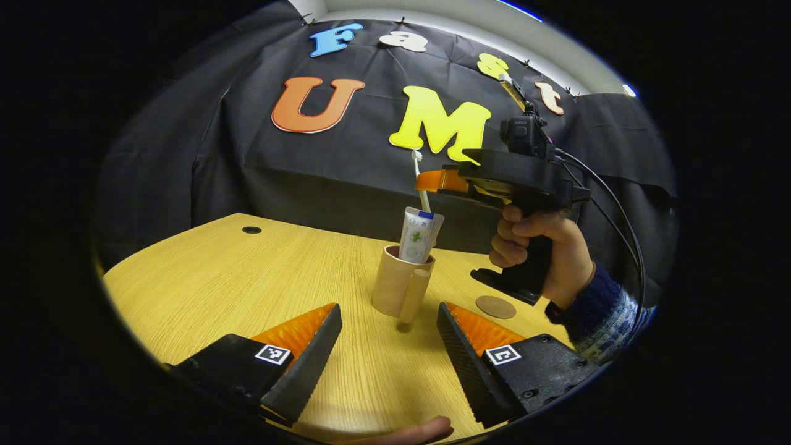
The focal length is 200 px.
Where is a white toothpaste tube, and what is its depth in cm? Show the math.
Location: (421, 221)
Edge pixels: (402, 232), (434, 240)
Apparent size = √((434 - 402)² + (240 - 232)²) = 33 px
Real size ≈ 4.1 cm
Distance = focal length · real size / apparent size = 200 · 4.1 / 33 = 24.8 cm
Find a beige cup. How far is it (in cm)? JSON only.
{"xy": [399, 286], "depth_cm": 24.2}
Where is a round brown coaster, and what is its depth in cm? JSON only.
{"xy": [492, 305], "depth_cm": 31.0}
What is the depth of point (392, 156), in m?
0.576
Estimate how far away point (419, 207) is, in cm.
62.6
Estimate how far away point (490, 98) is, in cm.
58.2
